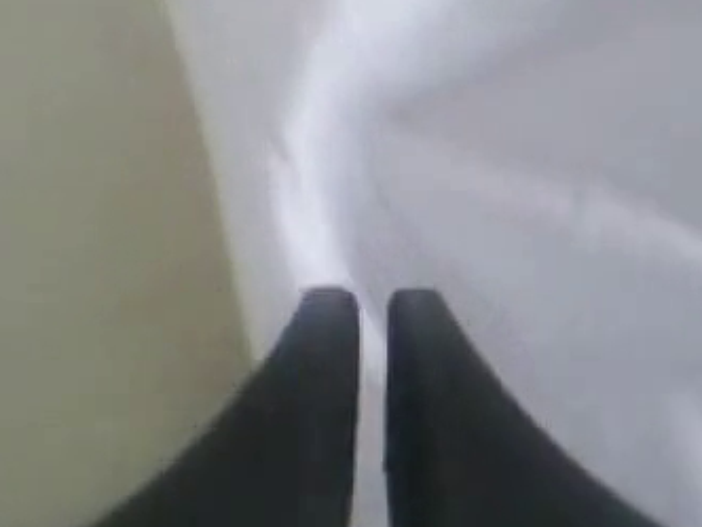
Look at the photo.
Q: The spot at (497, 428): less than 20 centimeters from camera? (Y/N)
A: Y
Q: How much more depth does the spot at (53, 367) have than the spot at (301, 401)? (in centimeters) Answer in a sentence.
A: The spot at (53, 367) is 10.0 centimeters farther back.
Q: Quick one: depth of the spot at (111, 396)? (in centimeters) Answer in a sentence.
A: That's 20.3 centimeters.
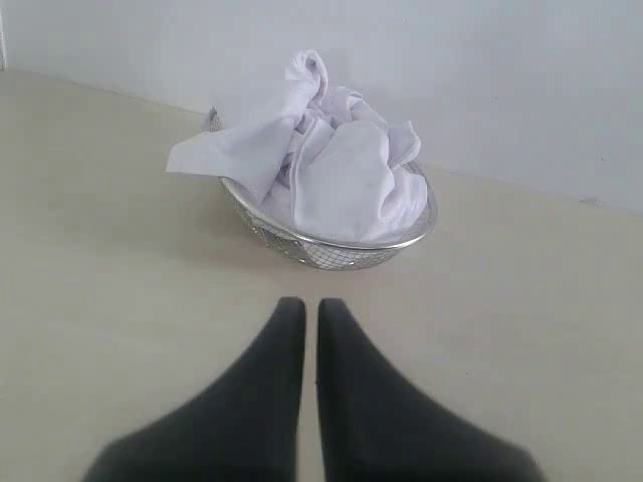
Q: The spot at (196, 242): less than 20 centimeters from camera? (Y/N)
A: N
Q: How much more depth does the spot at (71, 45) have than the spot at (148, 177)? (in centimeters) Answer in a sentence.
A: The spot at (71, 45) is 13.3 centimeters farther back.
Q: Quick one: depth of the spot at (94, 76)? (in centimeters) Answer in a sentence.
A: That's 67.6 centimeters.
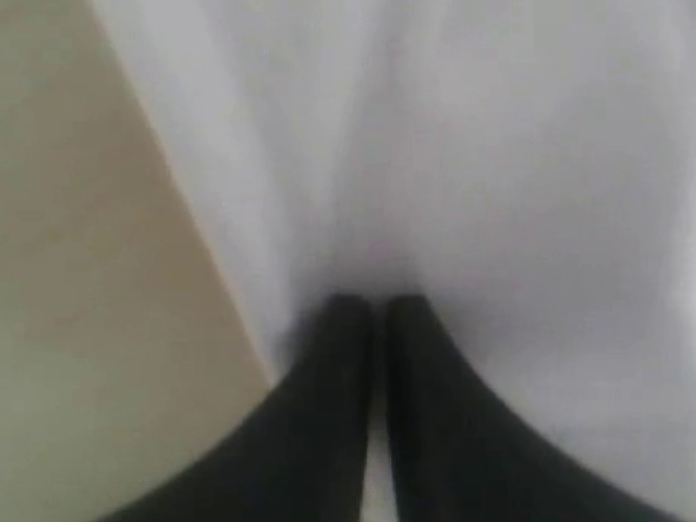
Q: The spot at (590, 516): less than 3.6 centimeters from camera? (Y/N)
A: N
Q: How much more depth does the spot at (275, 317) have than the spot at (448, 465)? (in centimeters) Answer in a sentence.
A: The spot at (275, 317) is 4.4 centimeters farther back.
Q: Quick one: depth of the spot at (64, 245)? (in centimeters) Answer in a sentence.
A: That's 10.8 centimeters.
